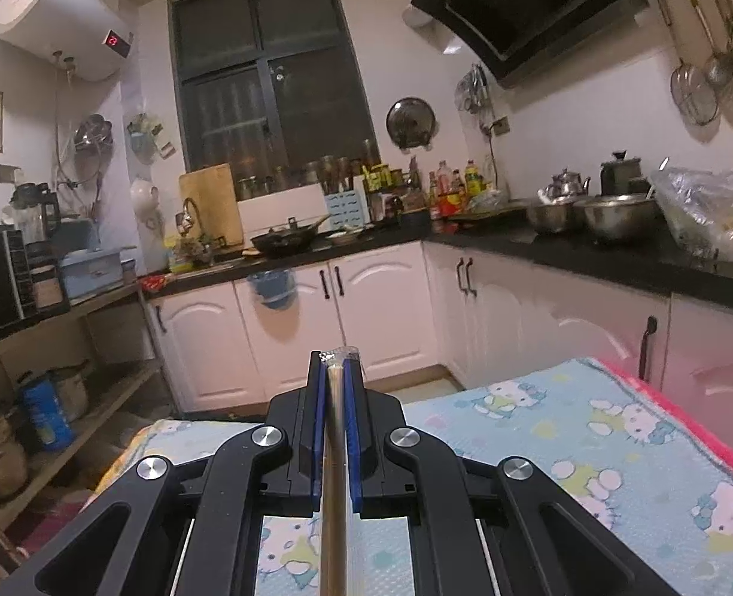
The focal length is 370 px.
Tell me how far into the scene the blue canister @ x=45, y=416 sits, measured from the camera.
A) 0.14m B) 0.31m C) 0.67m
C)
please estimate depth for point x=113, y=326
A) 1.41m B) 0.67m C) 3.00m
A)
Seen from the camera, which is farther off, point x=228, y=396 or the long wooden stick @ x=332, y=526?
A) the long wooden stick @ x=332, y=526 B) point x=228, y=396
B)
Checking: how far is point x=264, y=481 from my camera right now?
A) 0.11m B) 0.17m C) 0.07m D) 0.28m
C)
